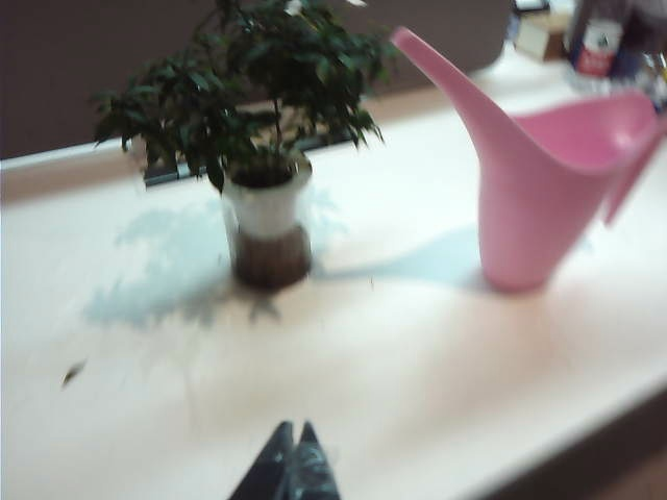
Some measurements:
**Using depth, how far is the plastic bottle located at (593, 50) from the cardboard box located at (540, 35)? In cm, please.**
~20.7 cm

